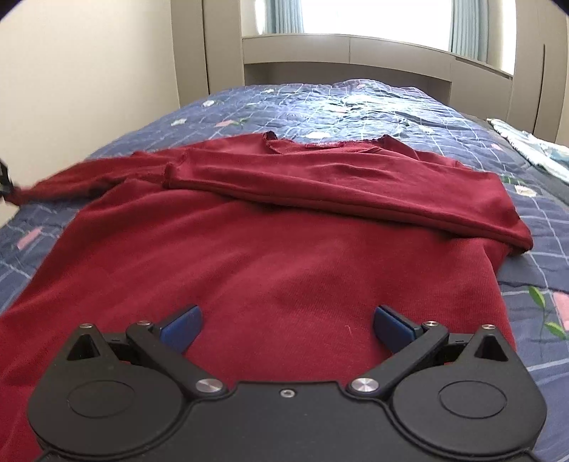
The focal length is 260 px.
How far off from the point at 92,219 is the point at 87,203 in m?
0.129

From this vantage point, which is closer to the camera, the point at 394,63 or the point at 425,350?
the point at 425,350

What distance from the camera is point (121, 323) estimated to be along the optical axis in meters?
0.141

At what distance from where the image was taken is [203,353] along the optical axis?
12.8 cm

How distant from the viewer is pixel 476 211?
19.5cm

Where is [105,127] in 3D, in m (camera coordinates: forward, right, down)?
(1.129, -1.033, -0.665)

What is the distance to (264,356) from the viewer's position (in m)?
0.124

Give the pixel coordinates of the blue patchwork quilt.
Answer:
(355,103)

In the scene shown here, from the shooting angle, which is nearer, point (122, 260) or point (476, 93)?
point (122, 260)

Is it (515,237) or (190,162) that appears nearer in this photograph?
(515,237)

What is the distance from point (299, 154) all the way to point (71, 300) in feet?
0.925

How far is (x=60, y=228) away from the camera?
0.798 feet

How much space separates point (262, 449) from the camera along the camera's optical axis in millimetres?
38

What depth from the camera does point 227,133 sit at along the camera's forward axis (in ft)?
1.518

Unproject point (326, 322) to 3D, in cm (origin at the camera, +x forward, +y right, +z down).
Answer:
(13.9, 2.1, 4.2)

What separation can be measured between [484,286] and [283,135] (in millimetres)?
395

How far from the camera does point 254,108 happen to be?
65.0cm

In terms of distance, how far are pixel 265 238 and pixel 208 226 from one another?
0.055 m
